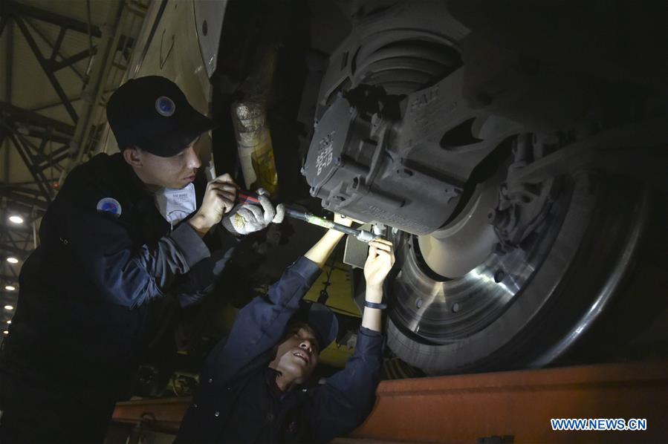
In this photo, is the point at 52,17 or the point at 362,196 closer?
the point at 362,196

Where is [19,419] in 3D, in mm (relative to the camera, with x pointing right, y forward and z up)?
(-766, 1089, -480)

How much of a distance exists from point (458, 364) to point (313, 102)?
2.85ft

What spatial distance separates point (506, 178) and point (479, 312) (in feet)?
0.96

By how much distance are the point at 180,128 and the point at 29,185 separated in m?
7.52

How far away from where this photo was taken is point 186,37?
1.43 meters

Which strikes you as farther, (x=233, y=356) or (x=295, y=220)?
(x=295, y=220)

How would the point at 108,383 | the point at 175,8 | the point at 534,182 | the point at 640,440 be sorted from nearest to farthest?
the point at 640,440 < the point at 534,182 < the point at 108,383 < the point at 175,8

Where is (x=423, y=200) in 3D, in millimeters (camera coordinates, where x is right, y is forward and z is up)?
(204, 1014, 50)

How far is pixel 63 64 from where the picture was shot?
14.7 feet

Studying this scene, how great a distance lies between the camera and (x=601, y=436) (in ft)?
2.00

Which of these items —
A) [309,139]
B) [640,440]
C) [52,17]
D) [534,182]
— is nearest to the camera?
[640,440]

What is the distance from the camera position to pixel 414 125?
0.89 metres

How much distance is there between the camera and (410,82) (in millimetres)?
1006

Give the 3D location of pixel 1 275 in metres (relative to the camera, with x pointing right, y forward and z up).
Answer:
(-6.87, 9.24, -1.11)

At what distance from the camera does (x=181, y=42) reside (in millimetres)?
1516

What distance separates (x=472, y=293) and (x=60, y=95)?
4.85m

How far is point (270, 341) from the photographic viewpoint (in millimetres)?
1355

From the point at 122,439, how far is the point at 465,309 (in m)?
1.78

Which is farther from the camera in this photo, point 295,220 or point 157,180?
point 295,220

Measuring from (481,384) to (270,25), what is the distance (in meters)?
0.94

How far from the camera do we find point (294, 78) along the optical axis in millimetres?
1333

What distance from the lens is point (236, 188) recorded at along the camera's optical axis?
121 cm
